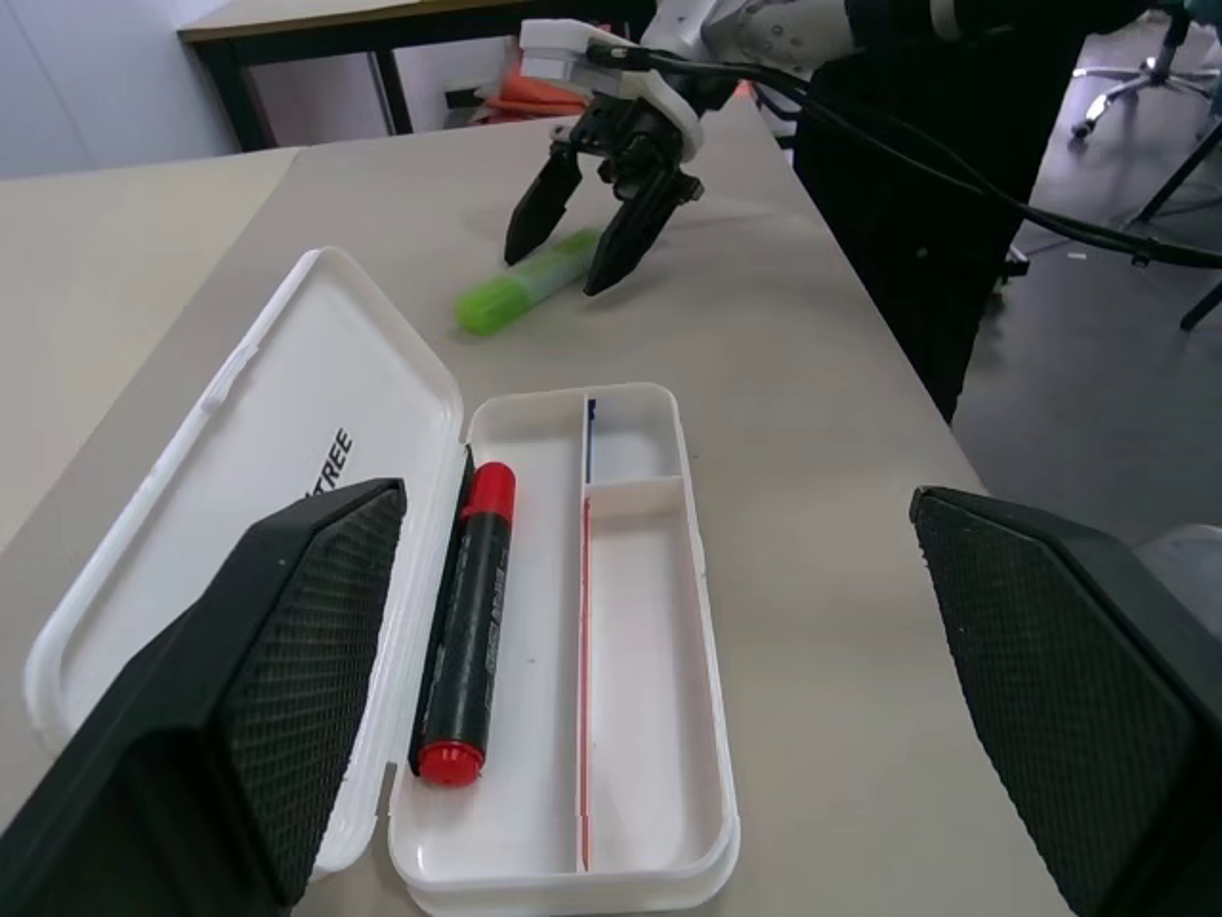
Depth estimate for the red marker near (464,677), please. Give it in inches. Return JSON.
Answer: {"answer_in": 8.7}
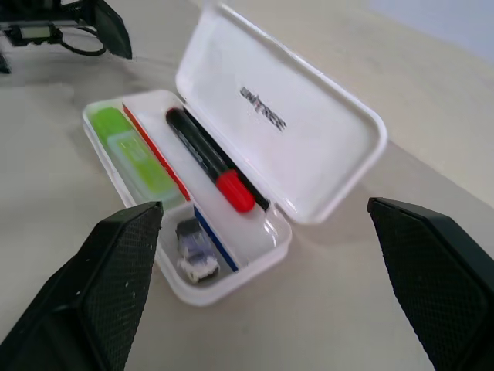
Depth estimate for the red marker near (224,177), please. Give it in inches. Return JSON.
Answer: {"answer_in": 9.0}
